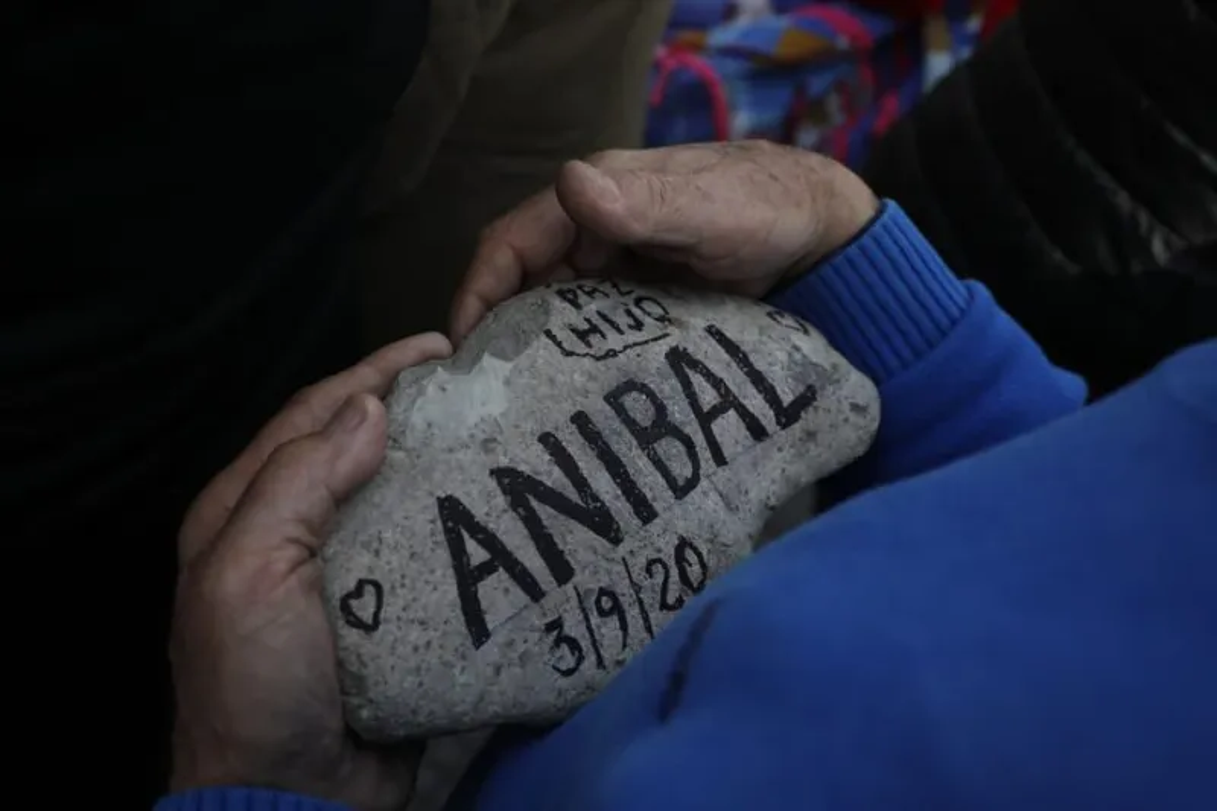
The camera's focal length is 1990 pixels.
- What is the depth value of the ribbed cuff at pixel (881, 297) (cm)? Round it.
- Measured from the camera, the ribbed cuff at pixel (881, 297) is 83 centimeters away.
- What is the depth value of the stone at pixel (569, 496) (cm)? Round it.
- Measured from the camera, the stone at pixel (569, 496) is 69 centimeters away.
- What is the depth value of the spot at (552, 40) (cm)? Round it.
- Measured from the camera, the spot at (552, 40) is 96 centimeters away.
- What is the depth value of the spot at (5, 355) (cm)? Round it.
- Measured from the camera, the spot at (5, 355) is 70 centimeters away.
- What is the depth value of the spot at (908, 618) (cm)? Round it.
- Measured from the camera, the spot at (908, 618) is 55 centimeters away.
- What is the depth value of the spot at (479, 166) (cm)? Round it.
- Measured from the camera, the spot at (479, 166) is 98 centimeters away.
